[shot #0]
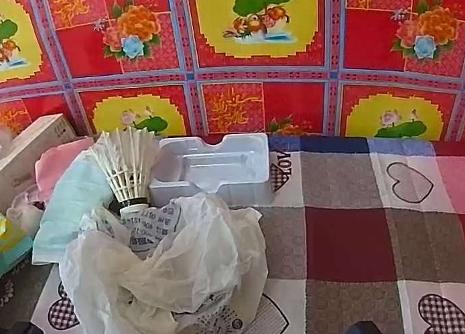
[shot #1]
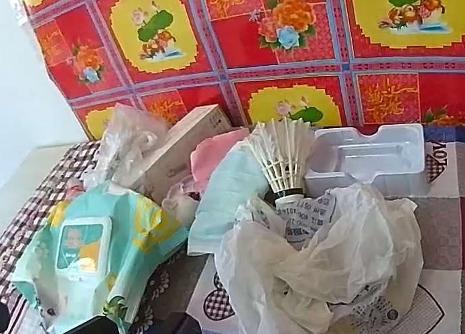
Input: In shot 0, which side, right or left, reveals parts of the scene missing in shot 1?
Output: right
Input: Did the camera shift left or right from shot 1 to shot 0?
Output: right
